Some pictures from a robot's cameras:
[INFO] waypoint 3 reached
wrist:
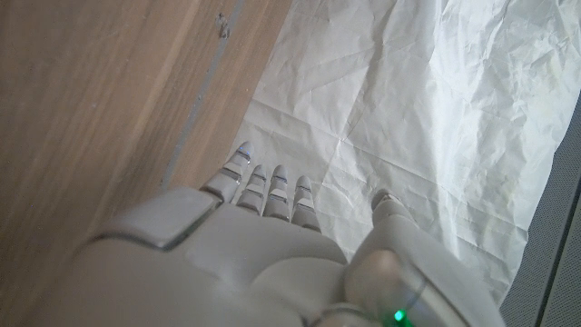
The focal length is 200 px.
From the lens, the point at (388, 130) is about 50.4 cm away.
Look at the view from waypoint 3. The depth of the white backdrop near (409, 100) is 49.3 cm.
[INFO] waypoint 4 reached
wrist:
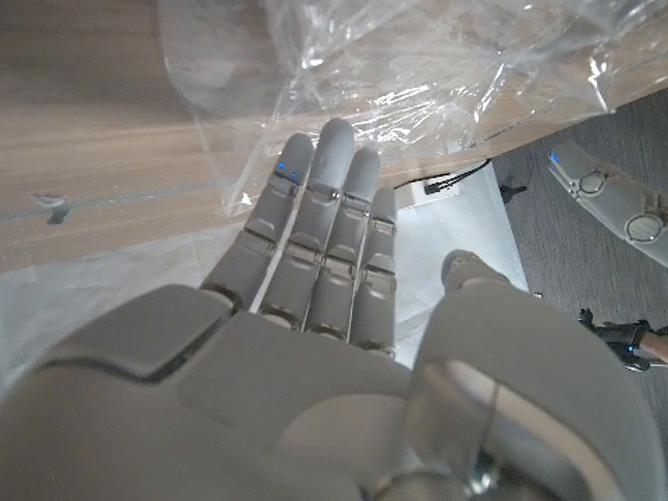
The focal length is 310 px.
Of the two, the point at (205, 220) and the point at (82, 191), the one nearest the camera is the point at (82, 191).
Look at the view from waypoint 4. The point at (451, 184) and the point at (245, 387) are 66.0 cm apart.
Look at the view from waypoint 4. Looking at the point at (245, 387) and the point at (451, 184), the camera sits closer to the point at (245, 387).
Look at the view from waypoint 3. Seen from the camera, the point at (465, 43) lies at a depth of 53.5 cm.
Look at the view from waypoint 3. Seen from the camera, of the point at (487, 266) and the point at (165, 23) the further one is the point at (487, 266).
